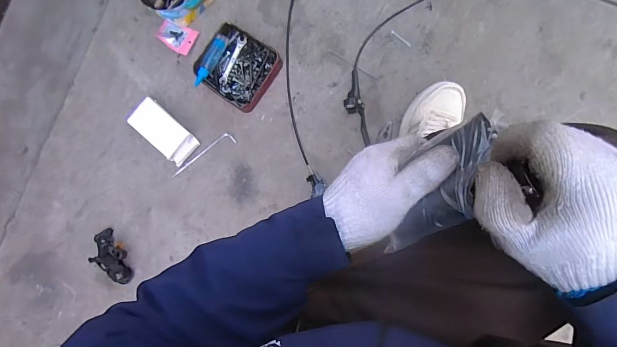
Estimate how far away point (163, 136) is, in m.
0.83
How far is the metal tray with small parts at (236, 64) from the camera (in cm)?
84.6
